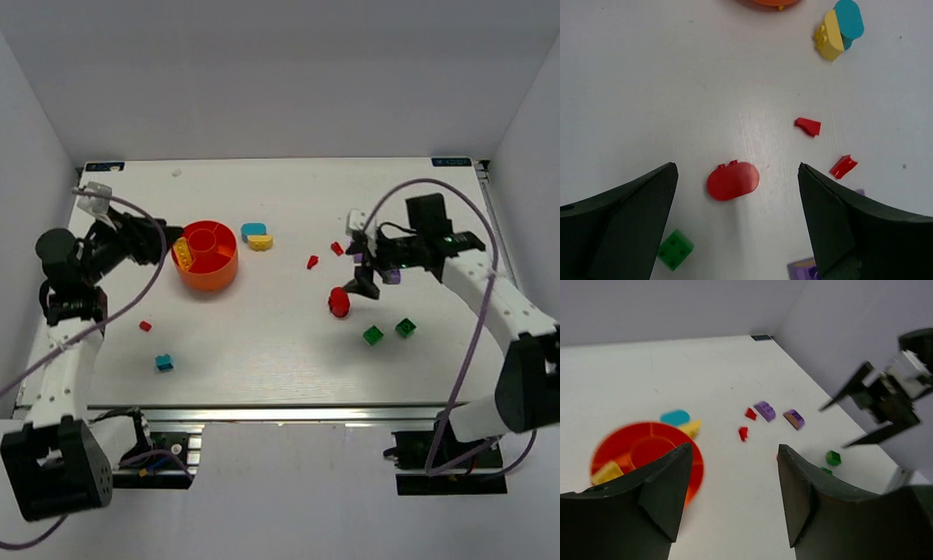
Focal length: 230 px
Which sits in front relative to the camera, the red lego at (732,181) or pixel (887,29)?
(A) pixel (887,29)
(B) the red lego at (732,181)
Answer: (B) the red lego at (732,181)
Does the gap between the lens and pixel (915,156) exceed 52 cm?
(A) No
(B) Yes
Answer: (A) No
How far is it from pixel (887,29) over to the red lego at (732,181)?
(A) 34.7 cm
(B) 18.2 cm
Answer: (A) 34.7 cm
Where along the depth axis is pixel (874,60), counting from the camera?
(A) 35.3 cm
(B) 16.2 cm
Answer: (A) 35.3 cm
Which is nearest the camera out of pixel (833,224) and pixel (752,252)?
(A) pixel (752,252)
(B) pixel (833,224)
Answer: (B) pixel (833,224)
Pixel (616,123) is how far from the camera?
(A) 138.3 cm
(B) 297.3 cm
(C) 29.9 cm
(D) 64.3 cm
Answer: (C) 29.9 cm
